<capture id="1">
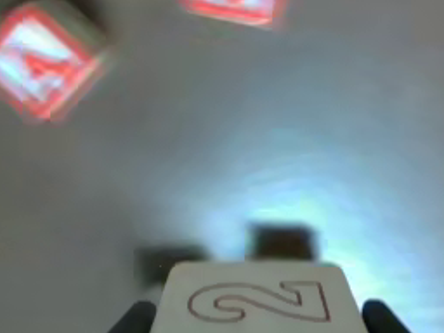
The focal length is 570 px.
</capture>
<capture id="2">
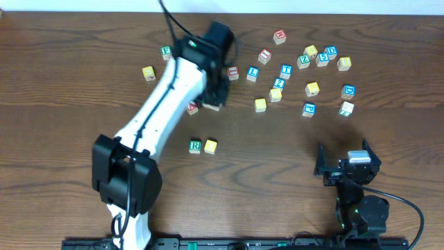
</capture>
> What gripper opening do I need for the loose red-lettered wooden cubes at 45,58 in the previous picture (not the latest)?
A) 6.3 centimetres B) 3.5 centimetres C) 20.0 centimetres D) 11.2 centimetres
B)
